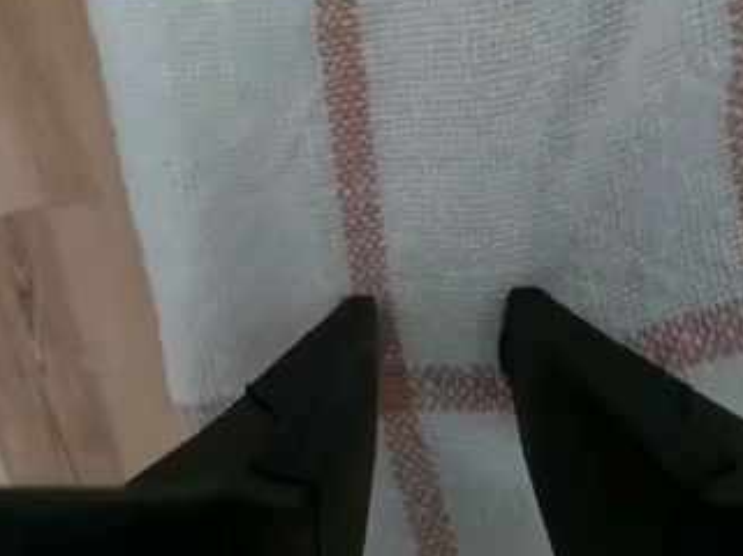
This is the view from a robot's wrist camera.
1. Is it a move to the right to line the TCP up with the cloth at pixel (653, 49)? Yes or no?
Yes.
